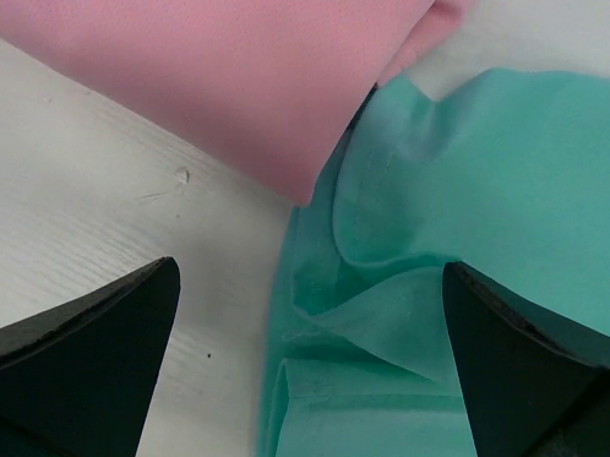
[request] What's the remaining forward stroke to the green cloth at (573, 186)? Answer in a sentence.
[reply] For the fingertips to be even with the green cloth at (573, 186), the arm must advance 1.6 inches.
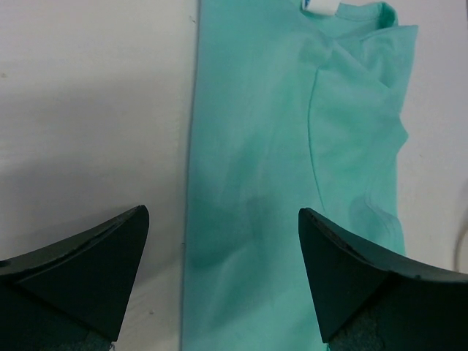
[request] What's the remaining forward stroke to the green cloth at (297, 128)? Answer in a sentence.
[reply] For the fingertips to be even with the green cloth at (297, 128), the arm must advance 3.2 inches.
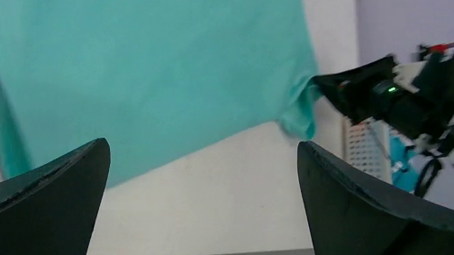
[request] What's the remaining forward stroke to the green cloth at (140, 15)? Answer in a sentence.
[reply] For the fingertips to be even with the green cloth at (140, 15), the arm must advance 7.8 inches.
